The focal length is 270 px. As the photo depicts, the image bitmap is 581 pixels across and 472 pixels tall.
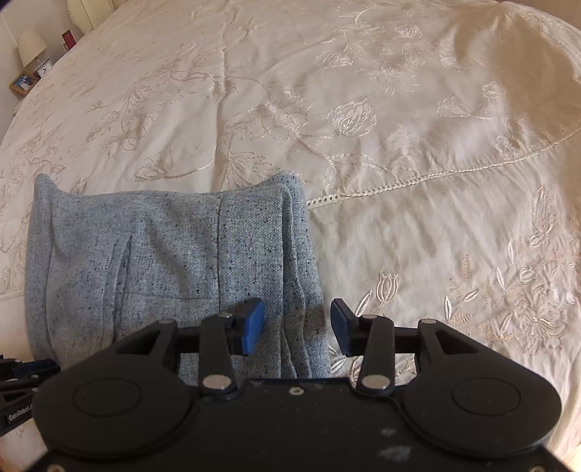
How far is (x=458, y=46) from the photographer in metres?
0.32

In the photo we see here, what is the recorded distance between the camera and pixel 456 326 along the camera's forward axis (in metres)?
0.17

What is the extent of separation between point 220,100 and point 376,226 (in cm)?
23.7

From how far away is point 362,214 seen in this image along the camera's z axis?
0.693 feet

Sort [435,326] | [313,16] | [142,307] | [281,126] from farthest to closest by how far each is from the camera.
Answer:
[313,16] → [281,126] → [142,307] → [435,326]

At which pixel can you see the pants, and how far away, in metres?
(174, 261), 0.177 metres

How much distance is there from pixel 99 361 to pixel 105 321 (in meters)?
0.13

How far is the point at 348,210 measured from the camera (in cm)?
21.4

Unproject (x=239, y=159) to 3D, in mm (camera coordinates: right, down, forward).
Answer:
(-56, -79, 243)

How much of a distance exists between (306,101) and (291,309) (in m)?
0.23

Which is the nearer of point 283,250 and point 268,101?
point 283,250

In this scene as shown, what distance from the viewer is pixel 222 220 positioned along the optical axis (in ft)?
0.61

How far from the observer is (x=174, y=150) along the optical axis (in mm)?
255

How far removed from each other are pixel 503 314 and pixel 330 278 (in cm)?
14.4

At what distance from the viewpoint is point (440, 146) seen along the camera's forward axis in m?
0.24

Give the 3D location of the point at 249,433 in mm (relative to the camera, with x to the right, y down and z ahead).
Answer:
(-9, 37, 43)

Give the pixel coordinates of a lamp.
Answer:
(31, 47)

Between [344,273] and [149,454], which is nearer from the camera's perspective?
[149,454]

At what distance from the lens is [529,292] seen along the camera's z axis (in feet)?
0.54
